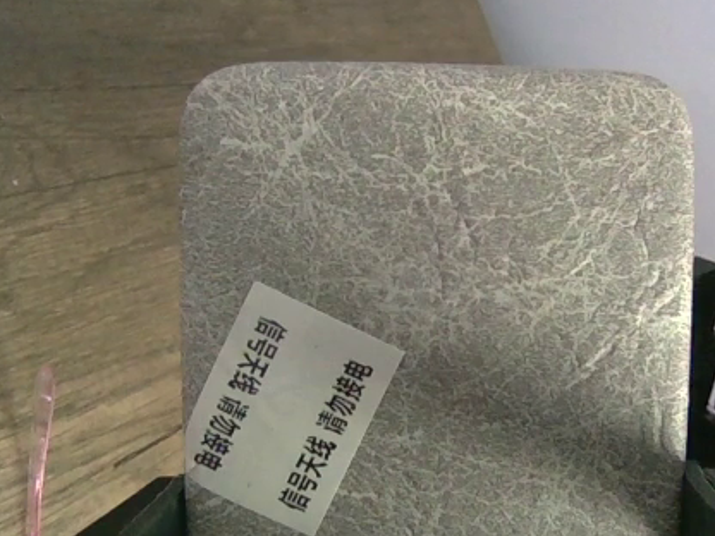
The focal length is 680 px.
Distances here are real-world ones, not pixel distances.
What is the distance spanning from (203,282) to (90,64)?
26.4 centimetres

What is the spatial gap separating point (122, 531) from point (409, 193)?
1.98 inches

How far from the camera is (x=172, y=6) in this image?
0.350m

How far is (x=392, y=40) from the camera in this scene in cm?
46.9

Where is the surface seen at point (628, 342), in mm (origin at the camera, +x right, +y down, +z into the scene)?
(34, 9, 81)

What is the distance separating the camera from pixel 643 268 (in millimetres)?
80

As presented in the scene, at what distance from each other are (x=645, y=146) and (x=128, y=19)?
0.307 m

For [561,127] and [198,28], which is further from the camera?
[198,28]

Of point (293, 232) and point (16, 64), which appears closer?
point (293, 232)

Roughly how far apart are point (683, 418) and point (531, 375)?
2.1 centimetres

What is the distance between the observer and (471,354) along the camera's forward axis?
82 millimetres

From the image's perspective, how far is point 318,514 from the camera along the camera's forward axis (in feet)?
0.276

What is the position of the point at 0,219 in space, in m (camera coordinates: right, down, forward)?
(-0.135, -0.019, 0.271)

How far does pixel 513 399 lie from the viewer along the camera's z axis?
8.2 cm

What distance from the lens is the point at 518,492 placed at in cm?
8.2

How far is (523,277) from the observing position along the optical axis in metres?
0.081

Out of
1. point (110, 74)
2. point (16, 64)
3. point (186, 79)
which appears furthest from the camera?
point (186, 79)

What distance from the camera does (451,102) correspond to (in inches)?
3.18

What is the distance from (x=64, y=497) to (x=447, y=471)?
0.728 feet

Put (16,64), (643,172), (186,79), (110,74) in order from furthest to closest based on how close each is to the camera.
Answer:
(186,79), (110,74), (16,64), (643,172)

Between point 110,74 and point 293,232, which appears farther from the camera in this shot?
point 110,74

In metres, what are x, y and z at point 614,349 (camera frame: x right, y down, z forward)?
(0.032, 0.010, 0.081)

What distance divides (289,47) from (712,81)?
33.8 cm
